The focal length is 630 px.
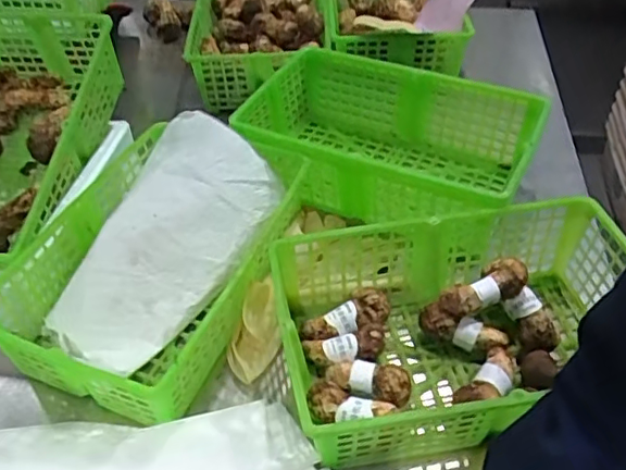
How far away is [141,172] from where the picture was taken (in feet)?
2.42

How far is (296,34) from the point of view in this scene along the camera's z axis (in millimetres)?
944

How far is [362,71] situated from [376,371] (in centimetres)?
43.9

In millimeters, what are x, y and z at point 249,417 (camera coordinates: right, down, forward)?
(-57, 163, 565)

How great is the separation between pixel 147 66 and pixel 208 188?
0.45 metres

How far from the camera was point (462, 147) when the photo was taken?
33.61 inches

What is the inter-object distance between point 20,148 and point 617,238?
68.9 centimetres

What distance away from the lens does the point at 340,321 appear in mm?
639

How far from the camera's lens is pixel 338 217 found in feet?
2.54

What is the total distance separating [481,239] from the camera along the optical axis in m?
0.67

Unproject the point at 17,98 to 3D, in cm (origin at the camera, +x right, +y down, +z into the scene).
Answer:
(-36.6, -17.0, 76.8)

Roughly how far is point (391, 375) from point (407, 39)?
52.6 centimetres

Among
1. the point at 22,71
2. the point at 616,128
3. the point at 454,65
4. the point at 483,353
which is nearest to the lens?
the point at 483,353

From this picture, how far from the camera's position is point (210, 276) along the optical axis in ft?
2.25

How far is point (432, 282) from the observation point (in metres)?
0.70

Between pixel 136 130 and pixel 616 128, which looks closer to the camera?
pixel 136 130

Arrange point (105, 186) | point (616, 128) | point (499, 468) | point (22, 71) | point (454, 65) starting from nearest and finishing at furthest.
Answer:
1. point (499, 468)
2. point (105, 186)
3. point (22, 71)
4. point (454, 65)
5. point (616, 128)

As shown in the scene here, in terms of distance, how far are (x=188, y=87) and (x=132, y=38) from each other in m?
0.20

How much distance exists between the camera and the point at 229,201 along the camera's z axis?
704mm

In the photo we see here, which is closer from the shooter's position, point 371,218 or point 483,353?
point 483,353

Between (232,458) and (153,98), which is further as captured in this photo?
(153,98)

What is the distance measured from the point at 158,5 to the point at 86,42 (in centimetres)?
33.3

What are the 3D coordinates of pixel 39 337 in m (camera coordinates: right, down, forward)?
(-0.285, 0.107, 0.646)
